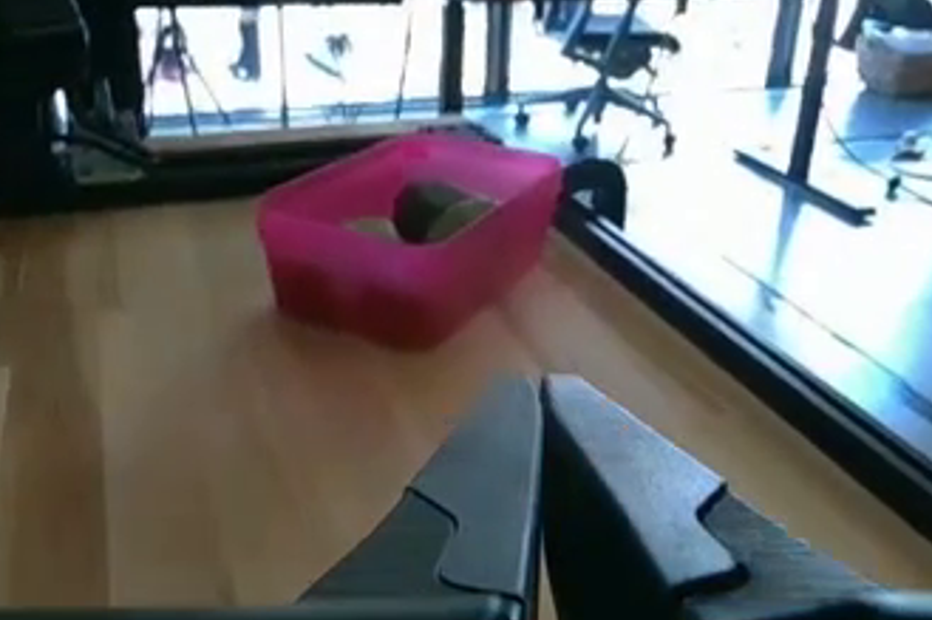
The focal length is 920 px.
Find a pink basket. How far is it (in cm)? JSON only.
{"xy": [381, 287], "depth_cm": 50.0}
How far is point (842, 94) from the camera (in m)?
4.68
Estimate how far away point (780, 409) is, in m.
0.46
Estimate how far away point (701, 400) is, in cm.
47.4
